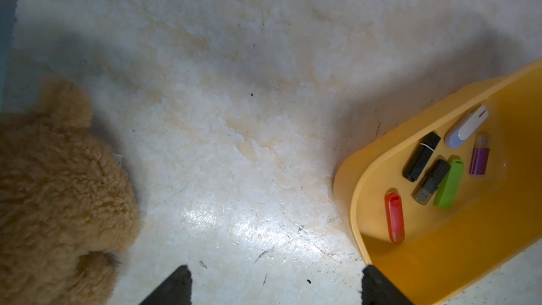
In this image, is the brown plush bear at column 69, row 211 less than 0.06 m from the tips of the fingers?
No.
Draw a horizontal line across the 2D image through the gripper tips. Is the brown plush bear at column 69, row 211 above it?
Yes.
